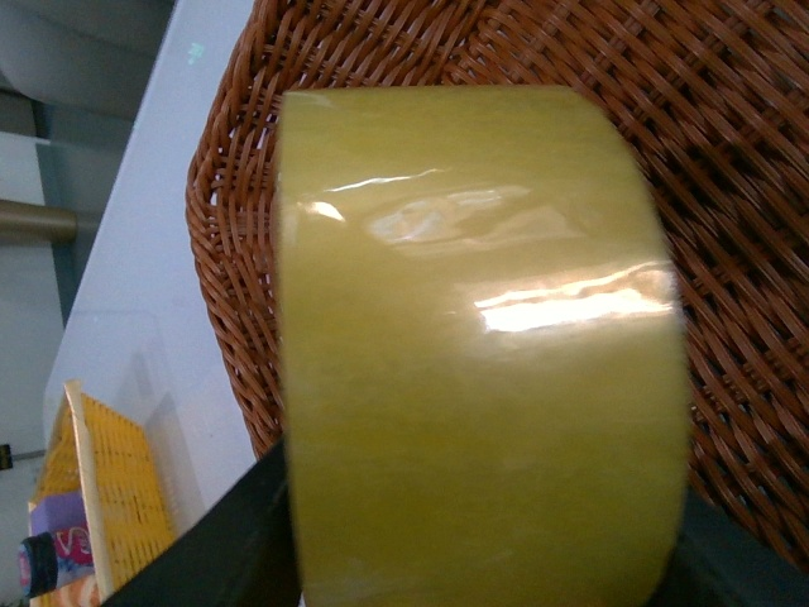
**Question:** If the robot turned its wrist camera as little as possible so that the basket at (700,81) ended up dead centre, would it turn right or left?
a) left
b) right
**Answer:** b)

**Question:** If you kept only the pixel columns with index below width / 2, would the part of the basket at (700,81) still be visible?
a) yes
b) no
**Answer:** b)

